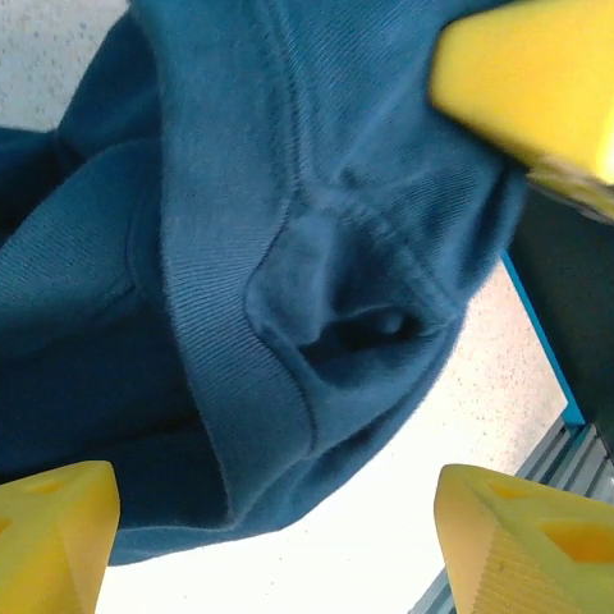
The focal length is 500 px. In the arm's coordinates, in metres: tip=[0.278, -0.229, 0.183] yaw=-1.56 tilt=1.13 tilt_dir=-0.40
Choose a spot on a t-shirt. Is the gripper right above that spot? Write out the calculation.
T-shirt: at (216, 255)
Spot straight below the gripper: (234, 496)
Error right in the image ≈ -0.023 m
Error up in the image ≈ 0.038 m
Image right, in the arm's axes = (cos(yaw), sin(yaw)) = (cos(-1.56), sin(-1.56)) = (0.011, -1.000)
Image up, in the arm's axes = (-sin(yaw), cos(yaw)) = (1.000, 0.011)
Move = error right · image right + error up · image up = -0.023 · (0.011, -1.000) + 0.038 · (1.000, 0.011) = (0.038, 0.023) m
New position = tip + move = (0.278, -0.229) + (0.038, 0.023) = (0.316, -0.206) m
Distance to move = √(0.038² + 0.023²) = 0.044 m
Lined up (within 0.02 m)? 0.044 ≥ 0.02, so no
